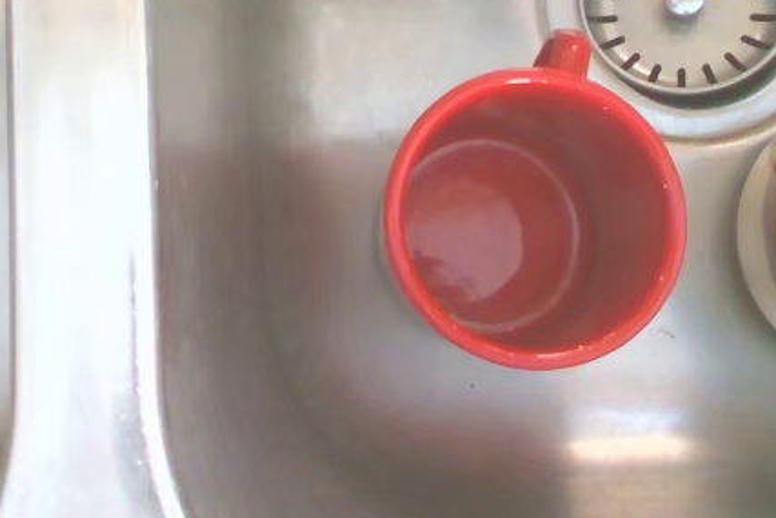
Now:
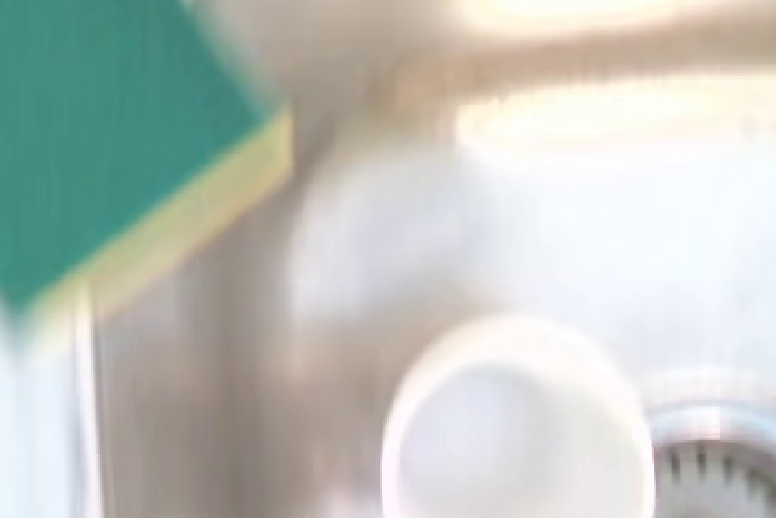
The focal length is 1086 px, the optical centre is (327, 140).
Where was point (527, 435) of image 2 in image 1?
out of view
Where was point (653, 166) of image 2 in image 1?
out of view
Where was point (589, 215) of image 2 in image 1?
out of view
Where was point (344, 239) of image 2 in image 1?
out of view
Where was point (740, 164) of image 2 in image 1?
out of view
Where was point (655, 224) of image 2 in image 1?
out of view
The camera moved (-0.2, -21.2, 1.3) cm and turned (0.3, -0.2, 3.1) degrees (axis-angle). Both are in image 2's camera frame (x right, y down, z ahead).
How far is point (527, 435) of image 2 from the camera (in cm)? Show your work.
In image 1: out of view, so can't triangulate
Estimated depth ≈ 39.2 cm
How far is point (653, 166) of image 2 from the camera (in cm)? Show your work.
In image 1: out of view, so can't triangulate
Estimated depth ≈ 41.4 cm
